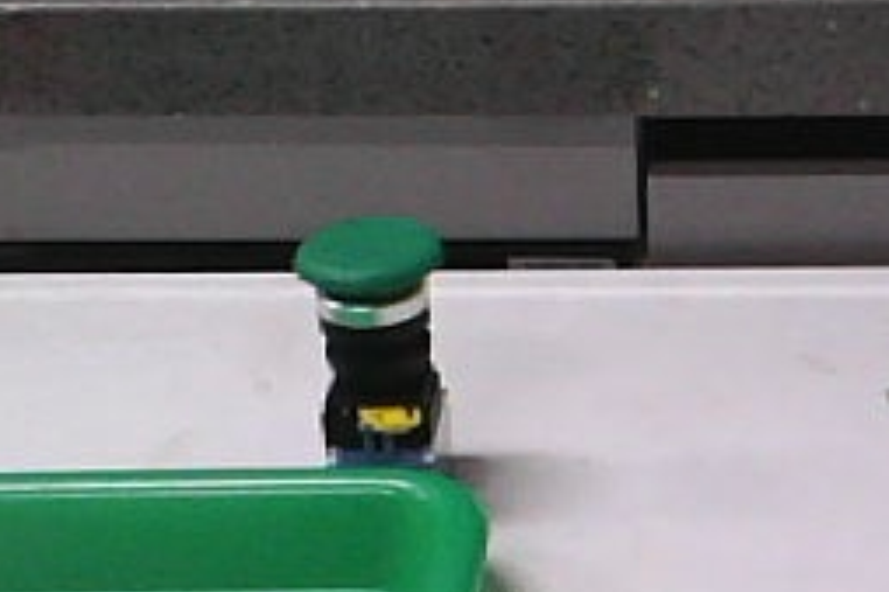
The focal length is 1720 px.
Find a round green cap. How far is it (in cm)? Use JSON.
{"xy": [372, 257], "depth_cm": 44.0}
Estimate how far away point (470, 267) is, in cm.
62.2
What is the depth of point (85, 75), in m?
0.579
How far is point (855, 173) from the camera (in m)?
0.597
